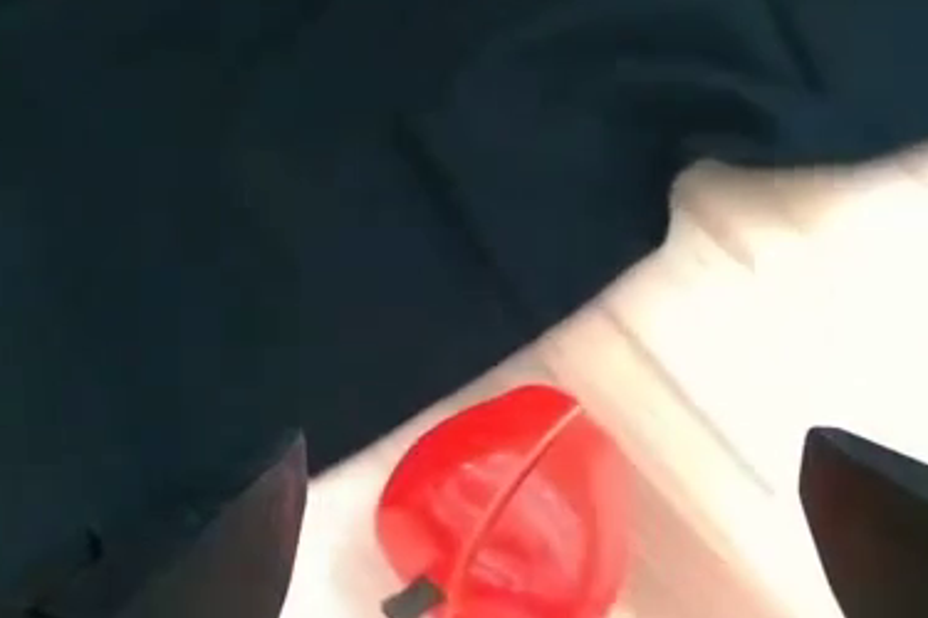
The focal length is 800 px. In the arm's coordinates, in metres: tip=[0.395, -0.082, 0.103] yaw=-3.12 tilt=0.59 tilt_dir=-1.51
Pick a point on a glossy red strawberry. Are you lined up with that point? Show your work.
Glossy red strawberry: pixel (503, 525)
Spot straight below the gripper: (549, 473)
Offset right in the image ~ -0.010 m
Offset up in the image ~ -0.010 m
Image right, in the arm's axes = (cos(yaw), sin(yaw)) = (cos(-3.12), sin(-3.12)) = (-1.000, -0.022)
Image up, in the arm's axes = (-sin(yaw), cos(yaw)) = (0.022, -1.000)
Move = offset right * image right + offset up * image up = -0.010 * (-1.000, -0.022) + (-0.010) * (0.022, -1.000) = (0.010, 0.010) m
Target = tip + move = (0.395, -0.082) + (0.010, 0.010) = (0.405, -0.072) m
Length of the move = sqrt(0.010**2 + 0.010**2) = 0.014 m
Lined up (within 0.02 m)? 0.014 < 0.02, so yes
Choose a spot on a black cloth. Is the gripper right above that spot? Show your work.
Black cloth: pixel (201, 243)
Spot straight below the gripper: (549, 473)
Offset right in the image ~ -0.095 m
Offset up in the image ~ 0.064 m
Image right, in the arm's axes = (cos(yaw), sin(yaw)) = (cos(-3.12), sin(-3.12)) = (-1.000, -0.022)
Image up, in the arm's axes = (-sin(yaw), cos(yaw)) = (0.022, -1.000)
Move = offset right * image right + offset up * image up = -0.095 * (-1.000, -0.022) + 0.064 * (0.022, -1.000) = (0.096, -0.062) m
Target = tip + move = (0.395, -0.082) + (0.096, -0.062) = (0.491, -0.144) m
Length of the move = sqrt(0.096**2 + (-0.062)**2) = 0.114 m
Lined up (within 0.02 m)? 0.114 >= 0.02, so no
